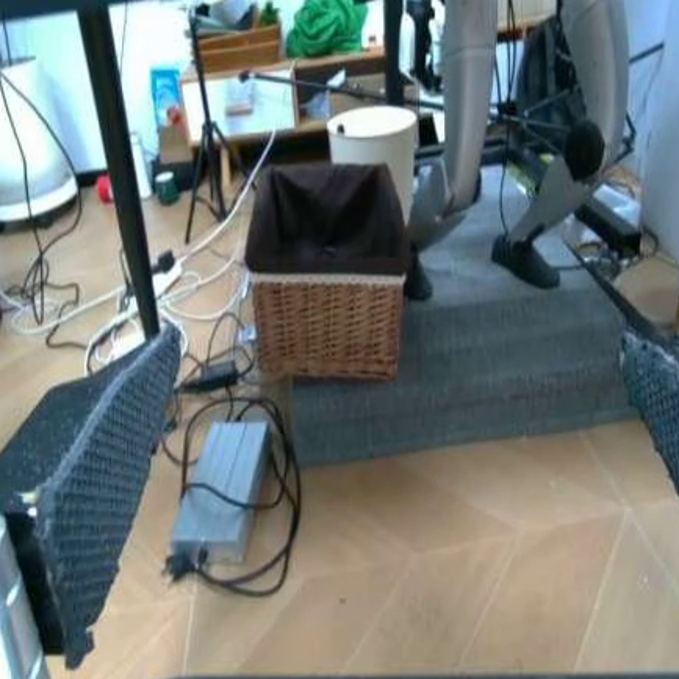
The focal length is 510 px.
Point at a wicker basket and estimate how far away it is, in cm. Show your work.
Location: (327, 288)
Edges: (255, 327), (399, 327)
Size in the image = 399 - 255 = 144 px
Real size ≈ 29.2 cm
Depth = focal length * real size / size in the image = 510 * 29.2 / 144 = 103.4 cm
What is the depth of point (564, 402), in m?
1.07
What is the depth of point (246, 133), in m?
2.25
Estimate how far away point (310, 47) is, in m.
2.19
